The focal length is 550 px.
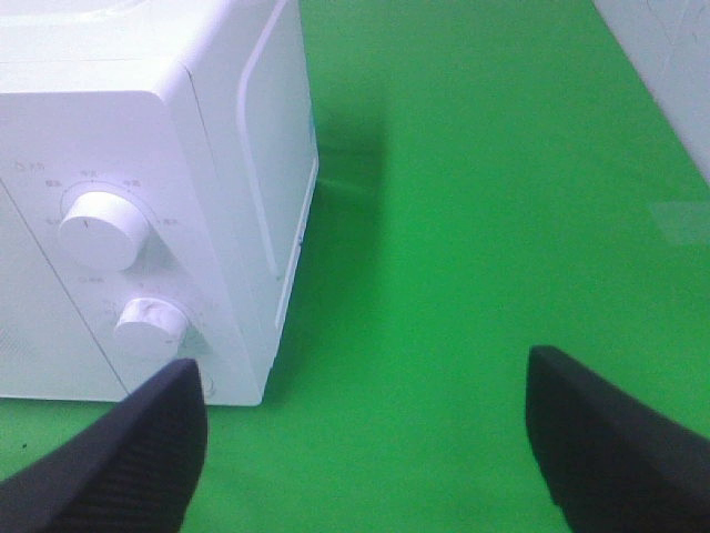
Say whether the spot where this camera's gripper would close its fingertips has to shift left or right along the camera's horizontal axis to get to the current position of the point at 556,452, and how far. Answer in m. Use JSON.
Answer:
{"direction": "right", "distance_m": 0.037}

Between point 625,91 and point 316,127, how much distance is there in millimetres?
377

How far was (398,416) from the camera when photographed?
0.384 metres

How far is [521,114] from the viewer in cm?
64.9

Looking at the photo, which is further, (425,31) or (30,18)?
(425,31)

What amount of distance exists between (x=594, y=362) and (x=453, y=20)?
23.35 inches

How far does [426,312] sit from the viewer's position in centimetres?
45.2

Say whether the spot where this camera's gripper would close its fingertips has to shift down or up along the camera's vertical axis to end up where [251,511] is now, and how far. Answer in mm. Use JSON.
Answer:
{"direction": "down", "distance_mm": 128}

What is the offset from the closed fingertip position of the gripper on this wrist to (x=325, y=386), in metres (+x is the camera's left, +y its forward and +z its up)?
(0.022, 0.282, -0.070)

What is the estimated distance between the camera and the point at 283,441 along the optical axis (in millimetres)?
371

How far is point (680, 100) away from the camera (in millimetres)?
590

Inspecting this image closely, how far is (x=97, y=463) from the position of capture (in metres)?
0.078

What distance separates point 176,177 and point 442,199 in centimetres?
34.0

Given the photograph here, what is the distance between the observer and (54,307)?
32.6 centimetres

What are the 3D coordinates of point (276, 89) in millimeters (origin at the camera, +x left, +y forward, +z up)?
(56, 393, 111)

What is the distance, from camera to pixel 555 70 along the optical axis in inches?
28.33

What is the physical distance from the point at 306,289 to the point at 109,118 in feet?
0.851

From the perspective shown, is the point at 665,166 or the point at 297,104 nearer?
the point at 297,104

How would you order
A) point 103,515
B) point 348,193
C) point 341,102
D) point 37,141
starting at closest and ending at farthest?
point 103,515
point 37,141
point 348,193
point 341,102

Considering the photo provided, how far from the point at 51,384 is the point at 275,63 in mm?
269

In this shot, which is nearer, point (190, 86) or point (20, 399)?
point (190, 86)

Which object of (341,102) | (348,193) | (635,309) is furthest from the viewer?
(341,102)

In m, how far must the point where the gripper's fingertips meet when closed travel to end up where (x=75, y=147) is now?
0.192

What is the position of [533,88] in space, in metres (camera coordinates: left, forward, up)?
(-0.218, 0.690, 0.196)

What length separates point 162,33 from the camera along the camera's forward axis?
269mm

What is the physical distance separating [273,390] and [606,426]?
0.333 meters

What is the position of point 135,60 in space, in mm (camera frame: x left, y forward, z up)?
(98, 248, 82)
